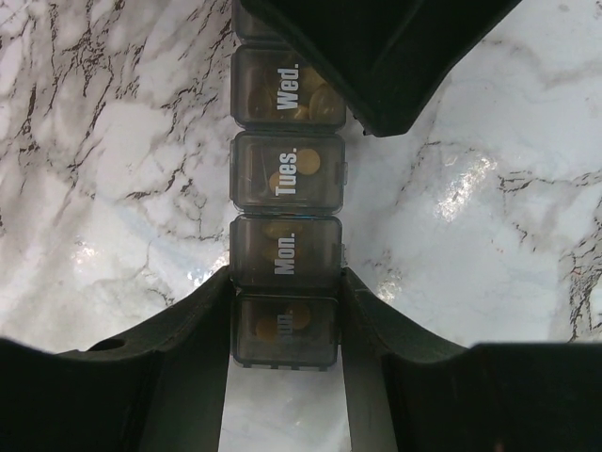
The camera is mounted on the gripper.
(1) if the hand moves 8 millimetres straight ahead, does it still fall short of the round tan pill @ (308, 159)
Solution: Yes.
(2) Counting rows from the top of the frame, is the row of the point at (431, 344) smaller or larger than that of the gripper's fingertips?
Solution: The row number is larger for the point at (431, 344).
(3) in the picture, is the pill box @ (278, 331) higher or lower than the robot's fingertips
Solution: The pill box @ (278, 331) is lower in the picture.
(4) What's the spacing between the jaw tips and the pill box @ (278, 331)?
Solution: 0.024 metres away.
